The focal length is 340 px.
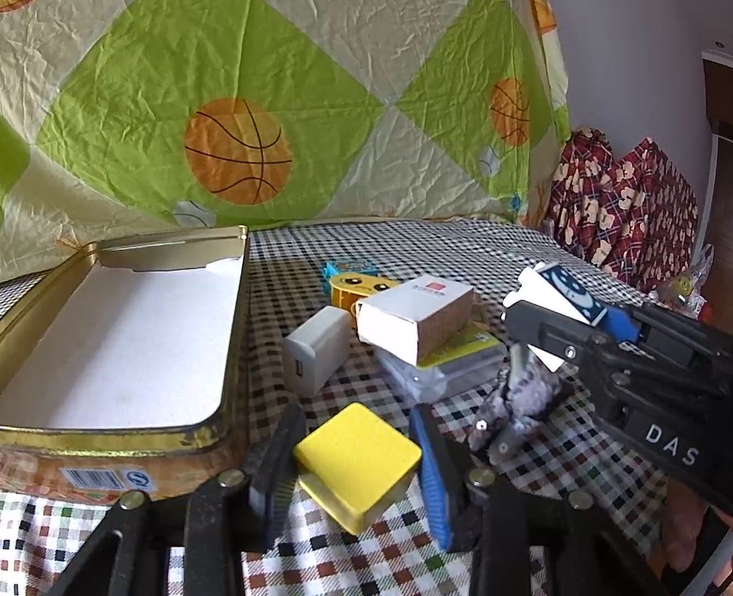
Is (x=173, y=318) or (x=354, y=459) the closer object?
(x=354, y=459)

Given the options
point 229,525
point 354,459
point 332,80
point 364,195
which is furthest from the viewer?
point 364,195

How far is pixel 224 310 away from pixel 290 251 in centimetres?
18.3

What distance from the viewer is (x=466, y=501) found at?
0.068 meters

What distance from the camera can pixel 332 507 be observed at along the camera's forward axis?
0.275ft

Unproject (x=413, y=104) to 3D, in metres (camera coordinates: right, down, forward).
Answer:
(0.081, -0.330, 0.503)

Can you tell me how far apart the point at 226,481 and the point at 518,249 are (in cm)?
58.6

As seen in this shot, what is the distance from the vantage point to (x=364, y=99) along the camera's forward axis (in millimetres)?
464

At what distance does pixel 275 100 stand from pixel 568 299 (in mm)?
446

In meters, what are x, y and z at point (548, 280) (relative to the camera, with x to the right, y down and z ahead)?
(0.081, -0.009, 0.136)

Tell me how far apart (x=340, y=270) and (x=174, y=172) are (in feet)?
0.958

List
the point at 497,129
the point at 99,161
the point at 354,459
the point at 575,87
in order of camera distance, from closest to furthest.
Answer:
the point at 354,459, the point at 99,161, the point at 497,129, the point at 575,87

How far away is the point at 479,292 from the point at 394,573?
0.301 m

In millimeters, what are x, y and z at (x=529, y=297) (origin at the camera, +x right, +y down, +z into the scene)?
(73, -2, 140)

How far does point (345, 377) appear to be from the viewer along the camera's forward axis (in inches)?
8.14

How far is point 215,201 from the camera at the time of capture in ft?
1.414

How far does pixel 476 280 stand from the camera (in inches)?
15.04

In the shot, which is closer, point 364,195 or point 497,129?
point 364,195

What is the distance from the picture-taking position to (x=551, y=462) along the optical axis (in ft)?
0.488

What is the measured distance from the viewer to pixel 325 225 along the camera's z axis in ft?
1.777

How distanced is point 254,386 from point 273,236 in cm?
33.2

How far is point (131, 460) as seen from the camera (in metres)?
0.090
